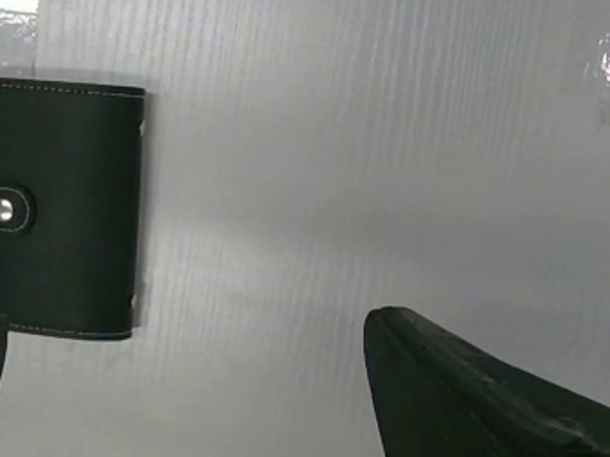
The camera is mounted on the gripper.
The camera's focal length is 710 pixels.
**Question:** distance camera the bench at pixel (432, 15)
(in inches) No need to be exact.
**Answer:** 11 in

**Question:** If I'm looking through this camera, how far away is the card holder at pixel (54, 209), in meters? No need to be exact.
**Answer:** 0.27 m

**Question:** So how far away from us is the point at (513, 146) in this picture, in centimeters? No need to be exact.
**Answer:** 29 cm

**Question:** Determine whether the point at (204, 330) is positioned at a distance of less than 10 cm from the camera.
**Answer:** no

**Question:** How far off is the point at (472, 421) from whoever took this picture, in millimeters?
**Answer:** 96 mm

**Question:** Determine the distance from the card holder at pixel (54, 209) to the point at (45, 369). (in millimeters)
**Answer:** 79 mm

